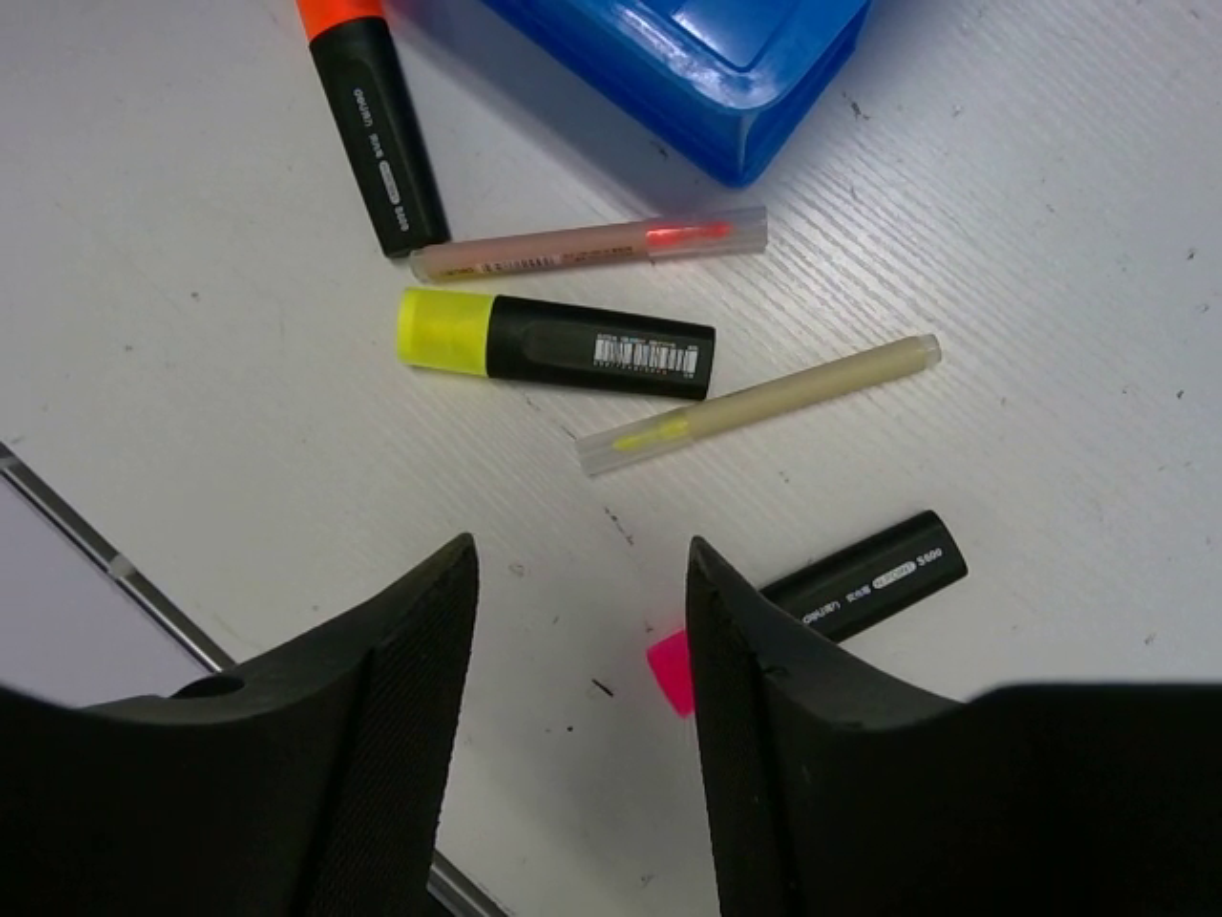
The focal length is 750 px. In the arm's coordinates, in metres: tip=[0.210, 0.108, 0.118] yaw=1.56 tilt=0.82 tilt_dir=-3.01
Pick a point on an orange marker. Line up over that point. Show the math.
Orange marker: pixel (346, 29)
Where the gripper would land: (642, 492)
Gap right in the picture ≈ -0.096 m
Gap up in the picture ≈ 0.151 m
Picture right, in the arm's axes = (cos(yaw), sin(yaw)) = (cos(1.56), sin(1.56)) = (0.011, 1.000)
Picture up, in the arm's axes = (-sin(yaw), cos(yaw)) = (-1.000, 0.011)
Move = gap right · picture right + gap up · picture up = -0.096 · (0.011, 1.000) + 0.151 · (-1.000, 0.011) = (-0.152, -0.094) m
New position = tip + move = (0.210, 0.108) + (-0.152, -0.094) = (0.058, 0.014) m
Distance to move = √((-0.152)² + (-0.094)²) = 0.179 m
Already lined up (within 0.02 m)? 0.179 ≥ 0.02, so no
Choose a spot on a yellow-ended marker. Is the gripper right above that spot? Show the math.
Yellow-ended marker: pixel (659, 434)
Where the gripper would land: (642, 492)
Gap right in the picture ≈ 0.007 m
Gap up in the picture ≈ 0.020 m
Picture right, in the arm's axes = (cos(yaw), sin(yaw)) = (cos(1.56), sin(1.56)) = (0.011, 1.000)
Picture up, in the arm's axes = (-sin(yaw), cos(yaw)) = (-1.000, 0.011)
Move = gap right · picture right + gap up · picture up = 0.007 · (0.011, 1.000) + 0.020 · (-1.000, 0.011) = (-0.020, 0.007) m
New position = tip + move = (0.210, 0.108) + (-0.020, 0.007) = (0.190, 0.115) m
Distance to move = √((-0.020)² + 0.007²) = 0.021 m
Lined up (within 0.02 m)? 0.021 ≥ 0.02, so no
